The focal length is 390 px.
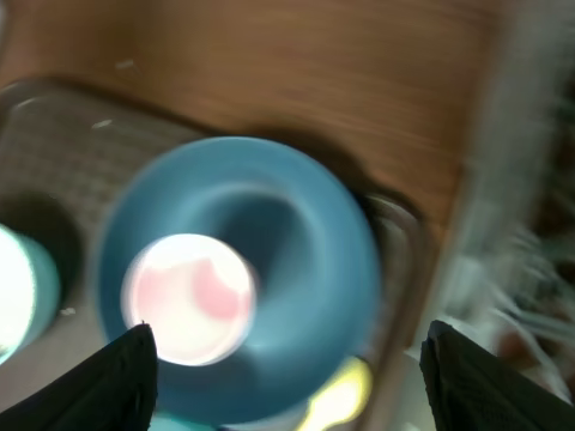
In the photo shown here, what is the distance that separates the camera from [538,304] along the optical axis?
28.6 centimetres

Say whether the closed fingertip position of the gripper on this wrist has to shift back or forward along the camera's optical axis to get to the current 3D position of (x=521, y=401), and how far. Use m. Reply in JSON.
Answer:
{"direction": "back", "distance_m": 0.035}

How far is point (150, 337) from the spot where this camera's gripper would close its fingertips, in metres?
0.032

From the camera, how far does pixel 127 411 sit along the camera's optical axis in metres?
0.082

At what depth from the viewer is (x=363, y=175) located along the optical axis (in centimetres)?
32.1

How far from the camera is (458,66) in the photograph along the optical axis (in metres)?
0.324

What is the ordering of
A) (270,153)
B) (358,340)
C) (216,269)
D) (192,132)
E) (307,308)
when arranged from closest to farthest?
(216,269) < (358,340) < (270,153) < (307,308) < (192,132)

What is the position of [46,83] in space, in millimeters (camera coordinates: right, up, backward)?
(-225, 123, -356)

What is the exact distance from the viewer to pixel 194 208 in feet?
1.032

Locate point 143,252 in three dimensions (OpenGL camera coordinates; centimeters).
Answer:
(-11.4, -2.9, -30.5)

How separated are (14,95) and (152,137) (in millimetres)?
146

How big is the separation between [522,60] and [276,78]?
191 millimetres

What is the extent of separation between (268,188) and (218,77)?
116 mm

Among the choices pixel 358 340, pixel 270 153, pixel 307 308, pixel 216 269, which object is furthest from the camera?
pixel 307 308

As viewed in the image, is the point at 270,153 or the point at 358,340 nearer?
the point at 358,340

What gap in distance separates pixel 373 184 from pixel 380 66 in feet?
0.338

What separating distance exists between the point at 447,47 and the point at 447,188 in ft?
0.397

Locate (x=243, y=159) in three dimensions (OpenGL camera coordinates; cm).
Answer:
(-3.3, 4.2, -29.0)

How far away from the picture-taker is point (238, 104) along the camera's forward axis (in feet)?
1.107

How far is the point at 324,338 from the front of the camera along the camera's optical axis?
0.934 feet

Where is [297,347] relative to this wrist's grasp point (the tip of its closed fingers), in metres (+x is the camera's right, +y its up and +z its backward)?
(0.009, -0.066, -0.201)

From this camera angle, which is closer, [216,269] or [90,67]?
[216,269]

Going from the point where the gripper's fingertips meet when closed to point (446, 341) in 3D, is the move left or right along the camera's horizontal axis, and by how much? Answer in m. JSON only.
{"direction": "right", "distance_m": 0.034}

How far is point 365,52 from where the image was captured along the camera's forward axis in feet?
1.092

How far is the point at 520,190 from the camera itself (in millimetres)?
247

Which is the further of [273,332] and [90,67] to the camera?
[90,67]

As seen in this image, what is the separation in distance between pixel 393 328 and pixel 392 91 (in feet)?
0.635
